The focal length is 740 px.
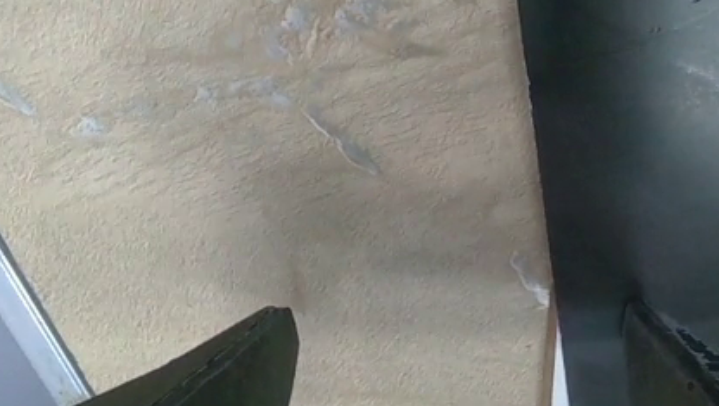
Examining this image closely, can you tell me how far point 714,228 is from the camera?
132mm

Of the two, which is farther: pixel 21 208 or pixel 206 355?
pixel 21 208

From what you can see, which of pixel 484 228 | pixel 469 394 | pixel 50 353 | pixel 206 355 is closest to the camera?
pixel 206 355

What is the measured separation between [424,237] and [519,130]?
0.030 m

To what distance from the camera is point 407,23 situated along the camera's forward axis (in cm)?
12.7

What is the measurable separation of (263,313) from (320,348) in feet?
0.097

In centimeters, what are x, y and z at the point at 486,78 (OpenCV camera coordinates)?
(2.3, -2.2, 12.9)

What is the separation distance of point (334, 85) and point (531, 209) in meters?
0.043

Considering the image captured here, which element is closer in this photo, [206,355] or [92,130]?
[206,355]

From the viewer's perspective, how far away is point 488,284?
0.492 feet

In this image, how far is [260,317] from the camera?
13.7cm

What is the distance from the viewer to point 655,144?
127 mm

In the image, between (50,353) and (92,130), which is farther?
(50,353)

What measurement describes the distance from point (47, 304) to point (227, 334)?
0.064 metres

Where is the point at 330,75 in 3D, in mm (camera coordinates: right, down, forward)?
(-5, -23, 135)

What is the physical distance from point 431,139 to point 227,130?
0.125 ft

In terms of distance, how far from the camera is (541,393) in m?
0.161

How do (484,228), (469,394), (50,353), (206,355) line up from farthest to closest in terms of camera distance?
(50,353)
(469,394)
(484,228)
(206,355)

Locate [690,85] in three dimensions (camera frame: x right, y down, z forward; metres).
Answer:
(0.057, -0.020, 0.120)

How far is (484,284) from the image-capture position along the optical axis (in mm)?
150

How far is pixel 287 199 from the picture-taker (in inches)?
5.90

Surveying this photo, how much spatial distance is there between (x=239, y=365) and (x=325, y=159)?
44mm

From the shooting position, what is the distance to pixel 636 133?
127 millimetres
